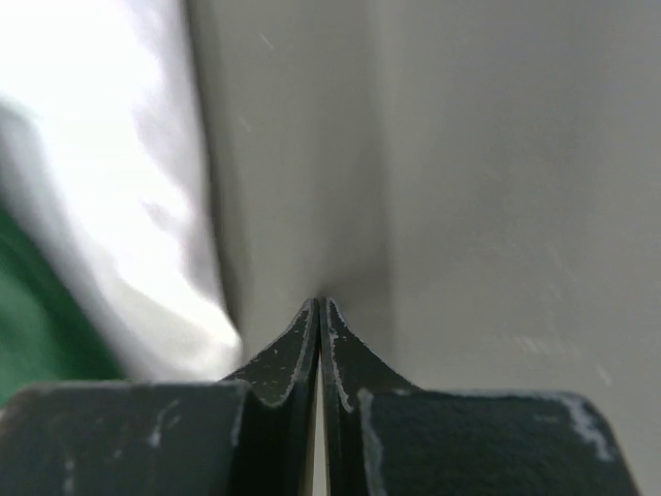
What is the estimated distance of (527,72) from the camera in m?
0.120

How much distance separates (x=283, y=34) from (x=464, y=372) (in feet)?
0.432

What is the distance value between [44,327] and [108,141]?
0.195 ft

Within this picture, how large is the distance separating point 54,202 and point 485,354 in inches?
6.01

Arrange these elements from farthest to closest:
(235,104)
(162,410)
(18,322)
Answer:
(235,104) > (18,322) > (162,410)

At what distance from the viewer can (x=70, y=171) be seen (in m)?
0.125

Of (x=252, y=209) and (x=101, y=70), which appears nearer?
(x=101, y=70)

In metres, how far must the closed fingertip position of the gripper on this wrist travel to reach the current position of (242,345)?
0.037

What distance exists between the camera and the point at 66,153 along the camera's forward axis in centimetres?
12.4

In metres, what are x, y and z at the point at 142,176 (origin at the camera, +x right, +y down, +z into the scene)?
(-0.059, -0.024, 0.127)

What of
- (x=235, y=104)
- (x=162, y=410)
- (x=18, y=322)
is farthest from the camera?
(x=235, y=104)

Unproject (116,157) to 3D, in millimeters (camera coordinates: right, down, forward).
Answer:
(-67, -29, 125)

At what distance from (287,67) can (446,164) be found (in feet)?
0.200

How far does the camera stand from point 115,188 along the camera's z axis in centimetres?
12.7

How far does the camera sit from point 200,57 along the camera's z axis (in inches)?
5.36

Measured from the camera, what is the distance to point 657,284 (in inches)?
5.04

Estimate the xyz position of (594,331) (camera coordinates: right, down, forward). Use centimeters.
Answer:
(8.9, 2.7, 13.5)

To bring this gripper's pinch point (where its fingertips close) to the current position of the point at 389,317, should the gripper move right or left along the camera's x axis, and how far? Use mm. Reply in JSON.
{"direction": "right", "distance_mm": 25}

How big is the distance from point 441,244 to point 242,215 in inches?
2.80

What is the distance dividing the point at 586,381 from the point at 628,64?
0.102m

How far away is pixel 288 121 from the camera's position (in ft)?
0.447

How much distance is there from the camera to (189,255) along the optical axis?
0.136 metres

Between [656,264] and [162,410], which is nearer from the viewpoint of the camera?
[162,410]

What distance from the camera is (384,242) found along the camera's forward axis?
5.52 inches

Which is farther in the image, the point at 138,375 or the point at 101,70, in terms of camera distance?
the point at 138,375

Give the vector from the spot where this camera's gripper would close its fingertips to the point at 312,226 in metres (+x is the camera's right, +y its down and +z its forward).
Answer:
(-0.003, -0.029, -0.006)

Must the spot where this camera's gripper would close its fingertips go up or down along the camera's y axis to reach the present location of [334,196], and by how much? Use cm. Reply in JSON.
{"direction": "up", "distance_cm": 3.9}
